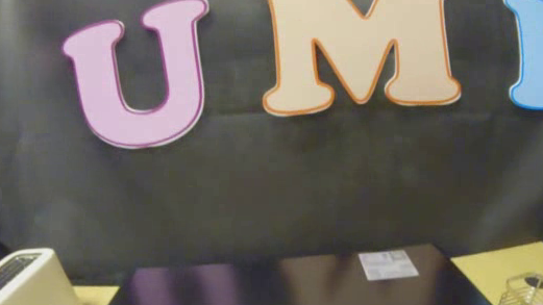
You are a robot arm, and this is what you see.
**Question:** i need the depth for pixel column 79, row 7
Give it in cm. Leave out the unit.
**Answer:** 57

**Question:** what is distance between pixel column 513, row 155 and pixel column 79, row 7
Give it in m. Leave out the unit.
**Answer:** 0.95

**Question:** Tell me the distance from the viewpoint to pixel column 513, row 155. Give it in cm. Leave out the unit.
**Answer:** 58

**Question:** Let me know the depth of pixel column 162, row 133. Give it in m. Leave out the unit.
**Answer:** 0.61

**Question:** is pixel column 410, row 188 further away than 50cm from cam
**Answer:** yes

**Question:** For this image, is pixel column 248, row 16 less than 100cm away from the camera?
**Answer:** yes

